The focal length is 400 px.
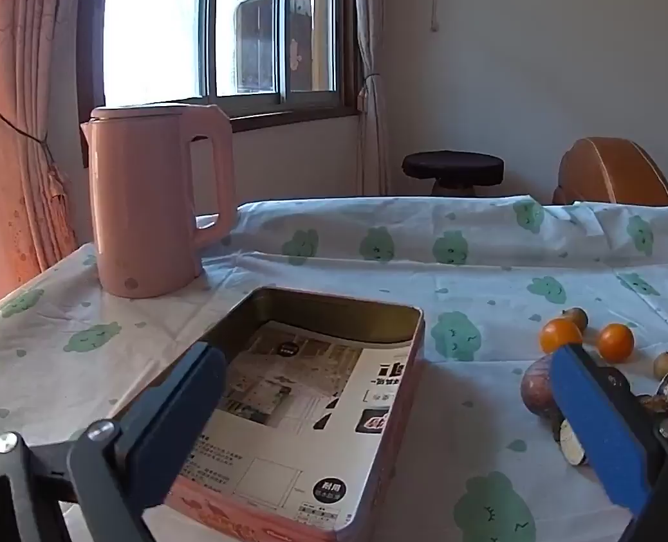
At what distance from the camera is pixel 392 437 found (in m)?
0.205

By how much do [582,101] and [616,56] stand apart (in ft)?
1.323

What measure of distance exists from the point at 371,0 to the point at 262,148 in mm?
1229

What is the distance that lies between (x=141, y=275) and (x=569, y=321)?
1.434ft

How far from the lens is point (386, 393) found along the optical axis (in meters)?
0.276

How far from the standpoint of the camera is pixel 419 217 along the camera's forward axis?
494 millimetres

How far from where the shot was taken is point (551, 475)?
0.613 ft

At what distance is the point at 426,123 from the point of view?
2461mm

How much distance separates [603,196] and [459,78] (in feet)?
4.830

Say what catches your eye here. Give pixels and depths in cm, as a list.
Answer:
- tin (333, 412): 26.3 cm

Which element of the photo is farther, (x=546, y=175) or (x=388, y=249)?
(x=546, y=175)

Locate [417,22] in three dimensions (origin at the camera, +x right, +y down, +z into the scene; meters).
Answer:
(0.523, -1.659, 2.212)

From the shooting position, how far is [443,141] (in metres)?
2.462

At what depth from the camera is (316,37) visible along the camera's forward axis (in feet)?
6.724

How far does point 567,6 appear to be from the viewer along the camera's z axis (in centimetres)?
171.8

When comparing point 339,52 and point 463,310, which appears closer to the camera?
point 463,310

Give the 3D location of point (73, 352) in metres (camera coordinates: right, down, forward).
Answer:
(-0.259, 0.085, 0.320)

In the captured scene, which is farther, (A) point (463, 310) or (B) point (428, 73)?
(B) point (428, 73)
